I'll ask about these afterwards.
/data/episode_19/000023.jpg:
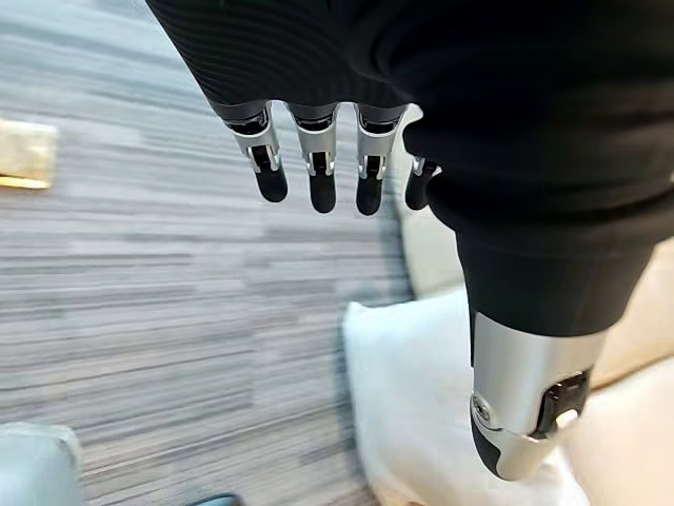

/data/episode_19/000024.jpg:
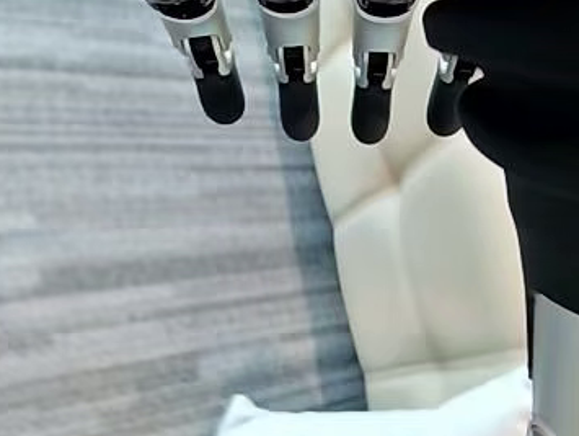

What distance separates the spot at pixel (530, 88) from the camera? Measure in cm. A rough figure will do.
5
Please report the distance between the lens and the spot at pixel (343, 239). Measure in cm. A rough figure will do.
68
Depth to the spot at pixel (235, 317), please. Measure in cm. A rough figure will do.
61
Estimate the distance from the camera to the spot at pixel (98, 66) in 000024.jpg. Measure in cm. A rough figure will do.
68
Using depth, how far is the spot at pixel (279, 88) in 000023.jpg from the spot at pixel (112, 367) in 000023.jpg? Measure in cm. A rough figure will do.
58
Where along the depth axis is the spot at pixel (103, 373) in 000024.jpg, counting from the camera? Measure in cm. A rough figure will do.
55
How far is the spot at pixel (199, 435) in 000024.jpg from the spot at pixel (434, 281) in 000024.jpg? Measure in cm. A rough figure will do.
31
